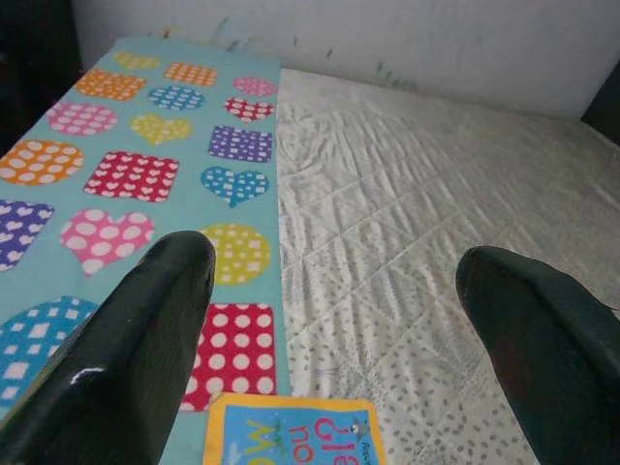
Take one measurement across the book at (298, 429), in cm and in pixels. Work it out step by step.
Physical size ≈ 18.3 cm
Endpoints: (207, 429), (378, 429)
Size in the image = 378 − 207 = 171 px
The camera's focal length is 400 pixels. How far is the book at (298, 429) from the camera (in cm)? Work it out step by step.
Depth = focal length × physical size ÷ size in the image = 400 × 18.3 ÷ 171 = 42.8 cm
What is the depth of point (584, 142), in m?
1.37
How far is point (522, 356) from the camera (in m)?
0.08
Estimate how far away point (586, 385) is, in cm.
6.1
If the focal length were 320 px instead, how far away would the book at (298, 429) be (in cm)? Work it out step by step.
Depth = focal length × physical size ÷ size in the image = 320 × 18.3 ÷ 171 = 34.2 cm
